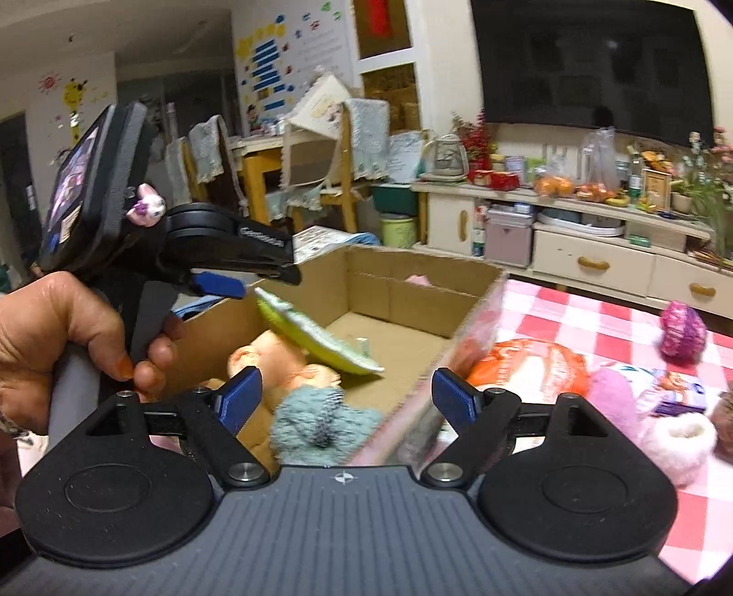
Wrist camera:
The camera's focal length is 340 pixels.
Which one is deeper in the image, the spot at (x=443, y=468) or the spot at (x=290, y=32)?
the spot at (x=290, y=32)

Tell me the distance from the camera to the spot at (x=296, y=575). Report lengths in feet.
0.1 ft

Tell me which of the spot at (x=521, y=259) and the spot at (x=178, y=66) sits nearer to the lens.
the spot at (x=521, y=259)

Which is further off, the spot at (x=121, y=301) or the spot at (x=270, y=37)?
the spot at (x=270, y=37)

